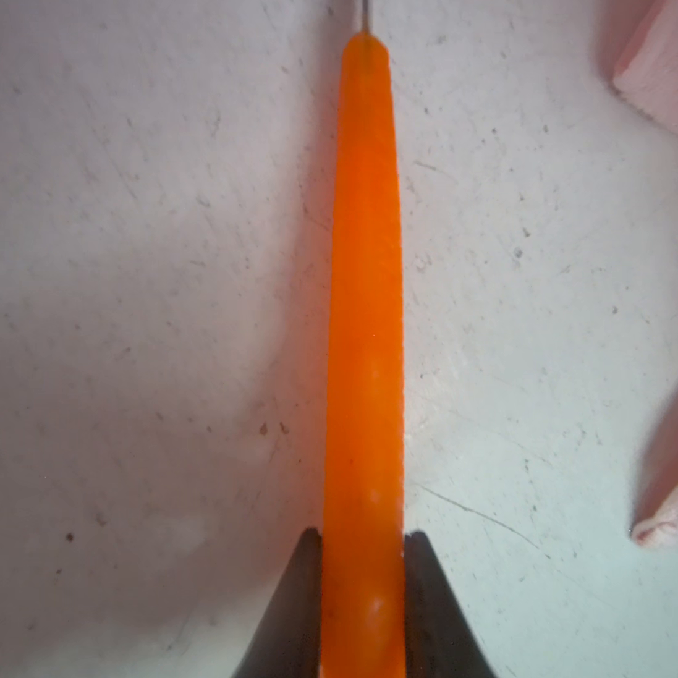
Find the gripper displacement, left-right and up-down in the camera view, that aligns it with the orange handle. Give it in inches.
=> 0.1 inches left and 0.7 inches up.
